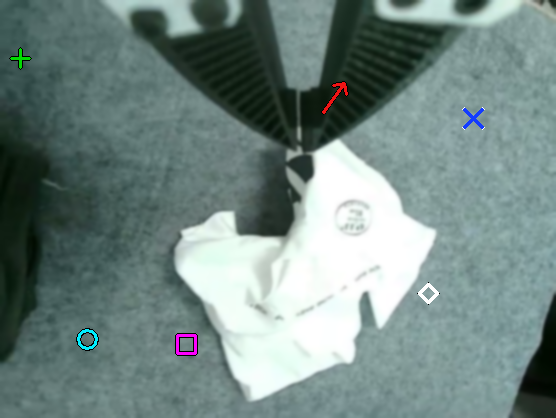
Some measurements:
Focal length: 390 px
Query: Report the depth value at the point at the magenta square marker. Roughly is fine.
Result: Roughly 304 mm from the viewpoint.
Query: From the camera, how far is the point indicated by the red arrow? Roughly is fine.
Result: The depth is 98 mm.
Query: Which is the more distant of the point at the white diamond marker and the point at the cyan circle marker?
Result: The point at the white diamond marker is the more distant one.
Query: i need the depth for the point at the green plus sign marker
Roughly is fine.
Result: Close to 257 mm.
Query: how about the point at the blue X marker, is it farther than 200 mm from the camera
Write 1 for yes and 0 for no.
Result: 1
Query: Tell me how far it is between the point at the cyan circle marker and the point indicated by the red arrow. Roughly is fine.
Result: It's about 274 mm.
